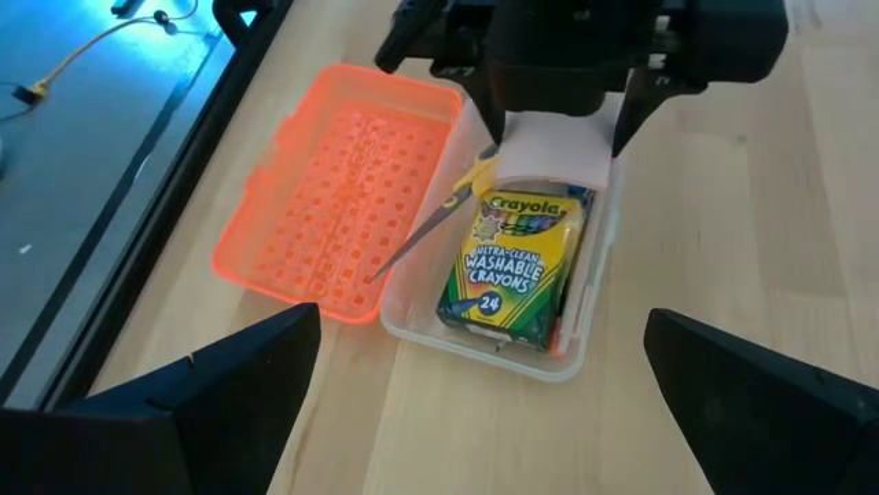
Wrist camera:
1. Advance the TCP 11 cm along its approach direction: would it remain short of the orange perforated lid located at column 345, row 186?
Yes.
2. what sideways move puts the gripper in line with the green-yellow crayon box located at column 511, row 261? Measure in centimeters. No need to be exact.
Right by 3 cm.
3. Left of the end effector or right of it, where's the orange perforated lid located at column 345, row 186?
Left.
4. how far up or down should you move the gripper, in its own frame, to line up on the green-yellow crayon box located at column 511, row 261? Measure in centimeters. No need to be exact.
Down by 5 cm.
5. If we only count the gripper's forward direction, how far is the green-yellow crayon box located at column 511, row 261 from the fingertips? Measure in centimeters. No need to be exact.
Roughly 17 cm.
